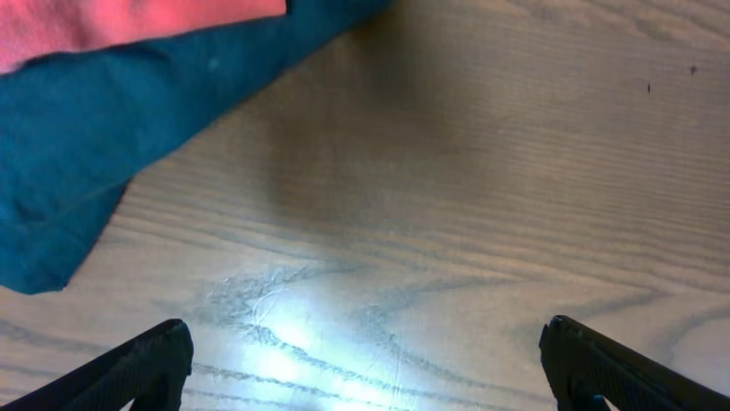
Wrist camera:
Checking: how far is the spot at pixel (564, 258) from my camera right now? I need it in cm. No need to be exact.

25 cm

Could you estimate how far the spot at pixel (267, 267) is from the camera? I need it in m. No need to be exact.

0.23 m

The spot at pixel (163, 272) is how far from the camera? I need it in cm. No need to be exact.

22 cm

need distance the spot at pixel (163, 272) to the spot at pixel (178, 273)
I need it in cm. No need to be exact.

1 cm

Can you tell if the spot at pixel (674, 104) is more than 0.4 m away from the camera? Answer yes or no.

no

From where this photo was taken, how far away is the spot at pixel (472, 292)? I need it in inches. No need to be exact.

10 in

